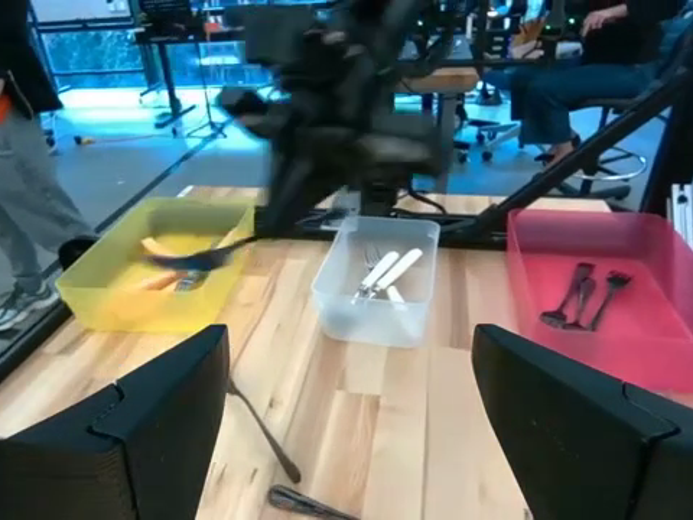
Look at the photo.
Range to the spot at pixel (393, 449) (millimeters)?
It's 407 millimeters away.
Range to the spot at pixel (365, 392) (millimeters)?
It's 464 millimeters away.
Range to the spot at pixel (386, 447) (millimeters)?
It's 410 millimeters away.
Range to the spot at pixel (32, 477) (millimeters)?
It's 40 millimeters away.
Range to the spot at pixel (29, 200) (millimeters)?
It's 1425 millimeters away.
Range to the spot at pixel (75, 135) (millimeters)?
It's 4008 millimeters away.
